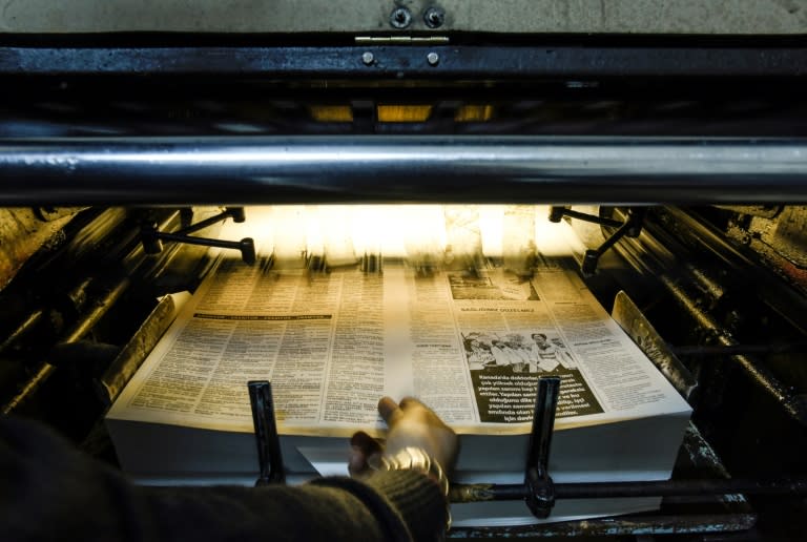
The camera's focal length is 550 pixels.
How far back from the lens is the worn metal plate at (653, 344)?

64.0 centimetres

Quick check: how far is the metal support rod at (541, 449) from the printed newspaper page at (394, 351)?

21.0 centimetres

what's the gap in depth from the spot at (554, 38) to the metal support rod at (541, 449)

9.4 centimetres

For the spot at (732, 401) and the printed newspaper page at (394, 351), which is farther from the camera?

the spot at (732, 401)

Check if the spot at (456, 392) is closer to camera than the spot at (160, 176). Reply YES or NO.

NO

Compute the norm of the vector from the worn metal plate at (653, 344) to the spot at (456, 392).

24.4 centimetres

